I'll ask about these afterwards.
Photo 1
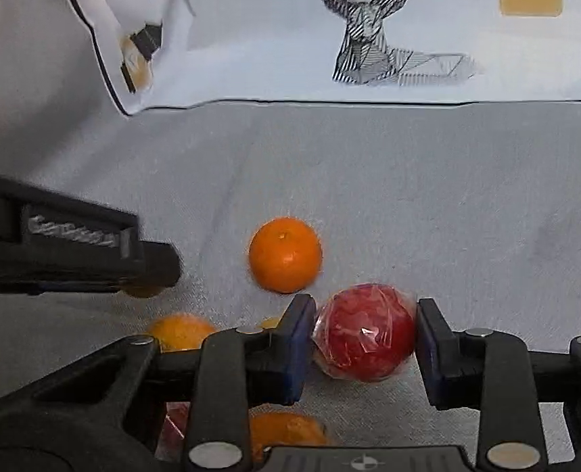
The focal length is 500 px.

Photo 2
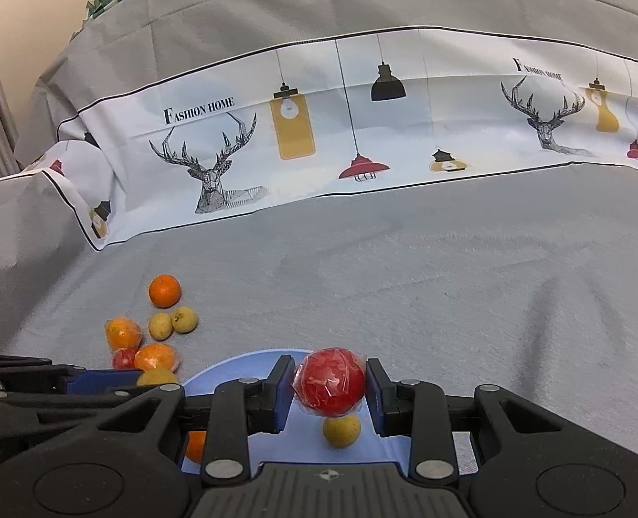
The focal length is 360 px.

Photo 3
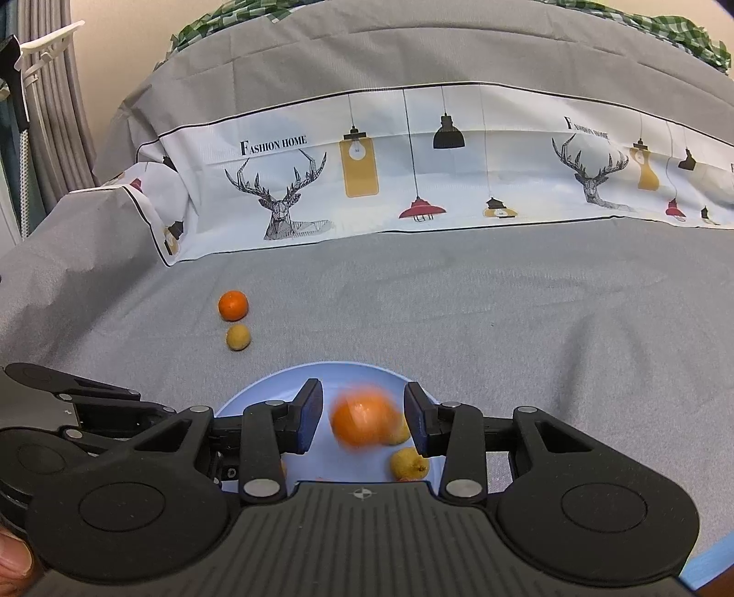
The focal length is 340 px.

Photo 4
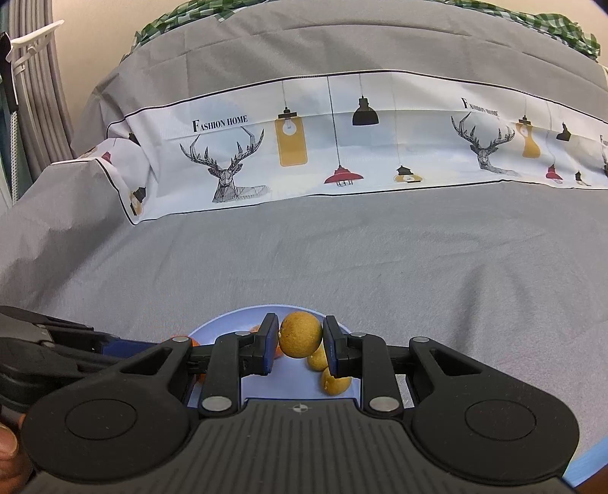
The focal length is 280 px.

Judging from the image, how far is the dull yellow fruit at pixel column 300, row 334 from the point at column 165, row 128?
62.5 centimeters.
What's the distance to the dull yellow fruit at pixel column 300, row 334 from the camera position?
13.0 centimeters.
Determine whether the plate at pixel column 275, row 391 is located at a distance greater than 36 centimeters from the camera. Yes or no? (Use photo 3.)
No.
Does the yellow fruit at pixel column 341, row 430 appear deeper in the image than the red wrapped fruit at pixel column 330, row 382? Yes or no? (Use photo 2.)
Yes.
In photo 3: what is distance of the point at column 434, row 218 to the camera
55.3 centimeters.
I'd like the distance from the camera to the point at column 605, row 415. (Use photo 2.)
18.3 centimeters.
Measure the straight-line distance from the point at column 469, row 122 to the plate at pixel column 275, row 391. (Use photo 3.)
53.5 centimeters.
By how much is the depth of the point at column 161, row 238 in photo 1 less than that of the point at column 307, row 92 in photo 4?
23.6 centimeters.
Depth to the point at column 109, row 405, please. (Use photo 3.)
13.2 centimeters.
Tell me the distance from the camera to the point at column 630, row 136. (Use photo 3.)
48.4 centimeters.
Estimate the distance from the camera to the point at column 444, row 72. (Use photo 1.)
38.7 centimeters.
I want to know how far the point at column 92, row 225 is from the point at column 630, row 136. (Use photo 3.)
97.8 centimeters.
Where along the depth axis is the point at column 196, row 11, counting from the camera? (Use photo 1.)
46.3 centimeters.
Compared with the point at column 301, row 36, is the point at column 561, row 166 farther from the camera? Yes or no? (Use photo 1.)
No.
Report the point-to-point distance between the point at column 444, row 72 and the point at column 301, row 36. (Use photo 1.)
14.3 centimeters.
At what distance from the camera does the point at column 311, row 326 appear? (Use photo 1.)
13.2 centimeters.
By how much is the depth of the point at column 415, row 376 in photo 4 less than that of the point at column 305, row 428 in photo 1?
10.2 centimeters.
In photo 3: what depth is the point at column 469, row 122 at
52.6 centimeters.
